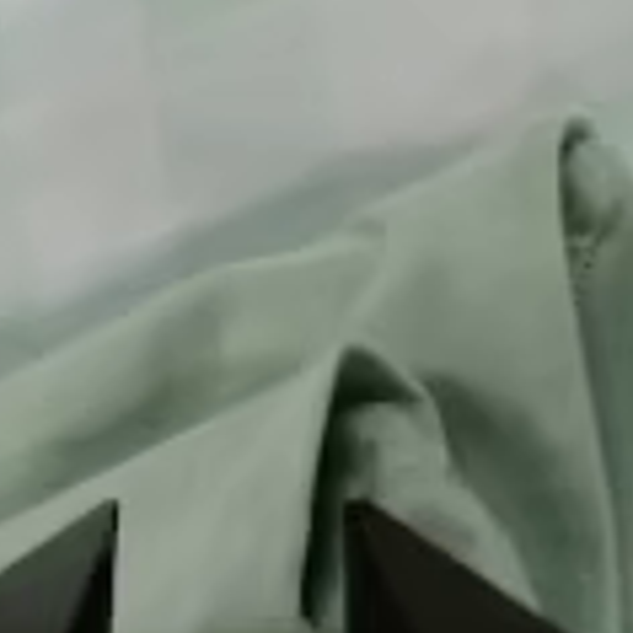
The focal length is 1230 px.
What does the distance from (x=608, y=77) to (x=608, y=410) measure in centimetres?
5.7

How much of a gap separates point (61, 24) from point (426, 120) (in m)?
0.096

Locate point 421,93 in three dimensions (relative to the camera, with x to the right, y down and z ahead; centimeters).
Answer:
(1.9, -4.1, 23.0)

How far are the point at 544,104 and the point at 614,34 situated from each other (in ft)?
0.053

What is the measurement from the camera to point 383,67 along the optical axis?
235 mm

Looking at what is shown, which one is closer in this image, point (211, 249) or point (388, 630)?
point (388, 630)

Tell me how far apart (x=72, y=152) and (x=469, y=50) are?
0.095 meters

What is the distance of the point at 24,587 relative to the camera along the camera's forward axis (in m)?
0.154

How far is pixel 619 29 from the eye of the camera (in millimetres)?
213

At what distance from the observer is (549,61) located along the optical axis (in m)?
0.218

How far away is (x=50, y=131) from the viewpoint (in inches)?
10.88

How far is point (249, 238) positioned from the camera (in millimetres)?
247

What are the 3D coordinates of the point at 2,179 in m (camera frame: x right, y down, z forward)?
(-0.073, -0.032, 0.283)

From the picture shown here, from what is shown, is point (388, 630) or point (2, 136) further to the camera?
point (2, 136)

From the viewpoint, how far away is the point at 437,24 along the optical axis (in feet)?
0.754

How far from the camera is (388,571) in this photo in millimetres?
167

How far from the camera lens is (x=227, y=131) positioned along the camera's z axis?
0.251 meters

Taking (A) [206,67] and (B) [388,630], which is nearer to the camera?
(B) [388,630]

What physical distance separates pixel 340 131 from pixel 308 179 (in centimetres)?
1.1

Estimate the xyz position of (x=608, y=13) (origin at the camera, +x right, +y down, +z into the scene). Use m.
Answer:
(0.050, -0.052, 0.214)

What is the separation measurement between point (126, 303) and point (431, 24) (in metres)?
0.086
